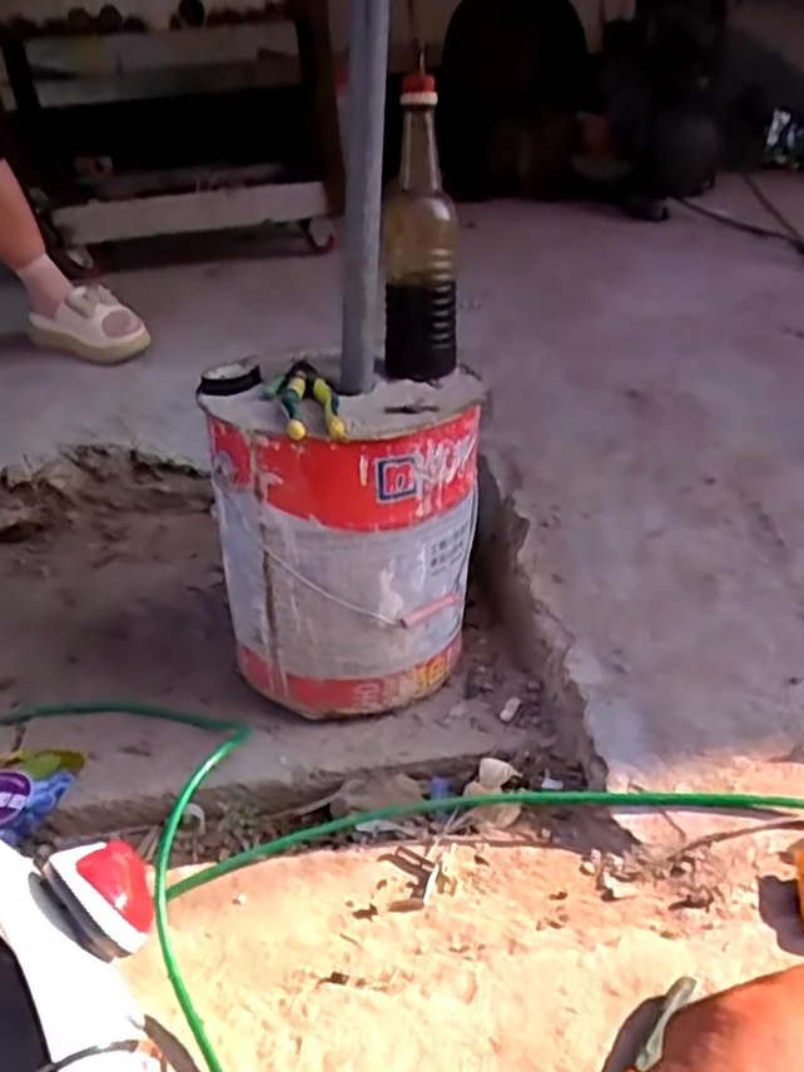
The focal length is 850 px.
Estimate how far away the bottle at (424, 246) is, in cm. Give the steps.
Edge pixels: (420, 72), (420, 382)
Physical span ≈ 31.5 cm
Span in pixels = 382 − 72 = 310 px
Depth = focal length × physical span / span in pixels = 850 × 31.5 / 310 = 86.4 cm
